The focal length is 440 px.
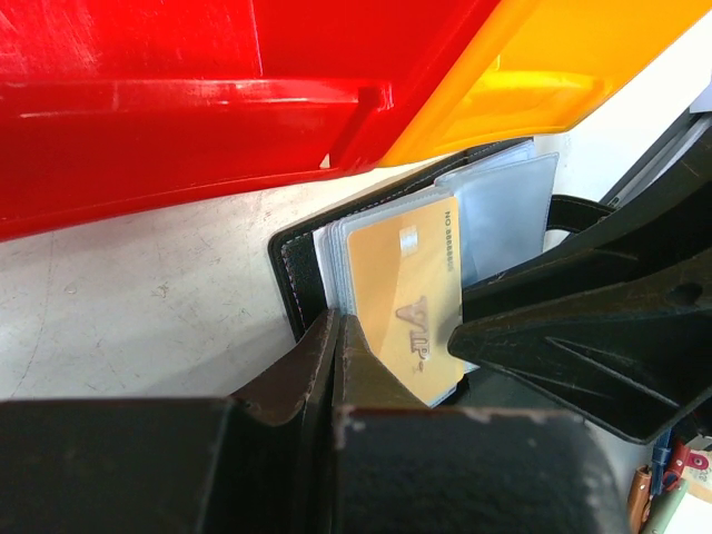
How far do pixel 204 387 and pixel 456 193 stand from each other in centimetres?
11.9

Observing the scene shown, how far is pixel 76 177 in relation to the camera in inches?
2.55

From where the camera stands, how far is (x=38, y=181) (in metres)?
0.061

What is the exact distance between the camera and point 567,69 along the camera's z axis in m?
0.145

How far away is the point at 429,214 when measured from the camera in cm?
16.4

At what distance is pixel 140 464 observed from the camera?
30mm

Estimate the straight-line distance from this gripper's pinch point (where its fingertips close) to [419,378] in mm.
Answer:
52

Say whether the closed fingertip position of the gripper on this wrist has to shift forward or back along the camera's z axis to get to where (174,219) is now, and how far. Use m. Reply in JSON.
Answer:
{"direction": "back", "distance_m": 0.037}

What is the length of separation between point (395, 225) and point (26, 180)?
0.366ft

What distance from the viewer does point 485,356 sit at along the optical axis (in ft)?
0.567

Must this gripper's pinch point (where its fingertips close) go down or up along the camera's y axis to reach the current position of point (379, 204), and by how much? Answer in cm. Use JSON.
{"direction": "up", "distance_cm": 4.1}

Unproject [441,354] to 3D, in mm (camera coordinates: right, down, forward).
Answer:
(37, 35, 186)

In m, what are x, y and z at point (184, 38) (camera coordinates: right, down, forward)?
(-0.041, -0.056, 0.104)

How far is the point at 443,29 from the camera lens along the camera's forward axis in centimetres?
8.1

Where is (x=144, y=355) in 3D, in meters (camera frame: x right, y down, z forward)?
(-0.055, 0.022, 0.114)

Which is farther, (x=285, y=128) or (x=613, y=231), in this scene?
(x=613, y=231)

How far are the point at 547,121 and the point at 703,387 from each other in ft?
0.352

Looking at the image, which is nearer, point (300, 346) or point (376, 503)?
point (376, 503)

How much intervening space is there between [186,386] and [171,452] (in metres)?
0.101

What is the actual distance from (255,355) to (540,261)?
118 millimetres

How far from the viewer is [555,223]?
0.769ft

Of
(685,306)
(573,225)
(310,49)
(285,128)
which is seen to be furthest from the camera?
(573,225)

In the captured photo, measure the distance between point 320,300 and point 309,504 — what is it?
0.278 ft

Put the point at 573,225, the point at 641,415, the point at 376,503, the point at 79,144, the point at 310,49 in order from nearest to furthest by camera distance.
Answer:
the point at 376,503
the point at 79,144
the point at 310,49
the point at 641,415
the point at 573,225

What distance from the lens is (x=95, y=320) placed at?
0.343 feet

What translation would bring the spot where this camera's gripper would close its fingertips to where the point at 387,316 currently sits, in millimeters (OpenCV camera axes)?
(18, -1, 12)

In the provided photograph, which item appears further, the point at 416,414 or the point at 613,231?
the point at 613,231
